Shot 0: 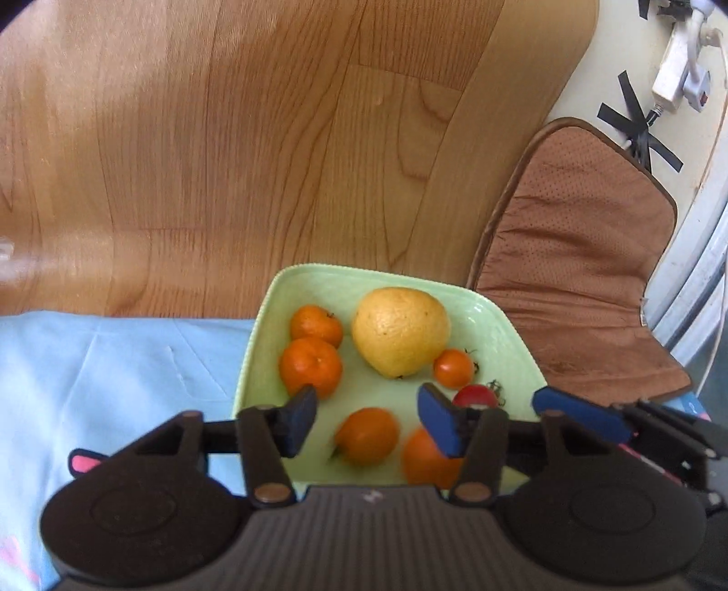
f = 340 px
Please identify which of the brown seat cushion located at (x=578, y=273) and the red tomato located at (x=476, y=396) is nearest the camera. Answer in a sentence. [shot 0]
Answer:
Looking at the brown seat cushion located at (x=578, y=273) and the red tomato located at (x=476, y=396), what sits nearer the lens is the red tomato.
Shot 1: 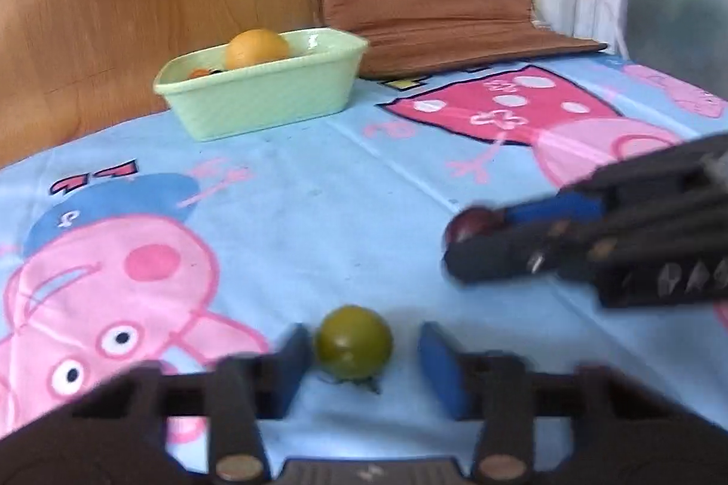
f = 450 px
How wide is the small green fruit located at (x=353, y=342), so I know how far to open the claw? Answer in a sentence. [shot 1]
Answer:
The width of the small green fruit located at (x=353, y=342) is 2.6 centimetres.
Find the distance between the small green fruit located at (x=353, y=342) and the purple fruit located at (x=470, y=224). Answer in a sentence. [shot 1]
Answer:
The distance of the small green fruit located at (x=353, y=342) from the purple fruit located at (x=470, y=224) is about 6.3 centimetres.
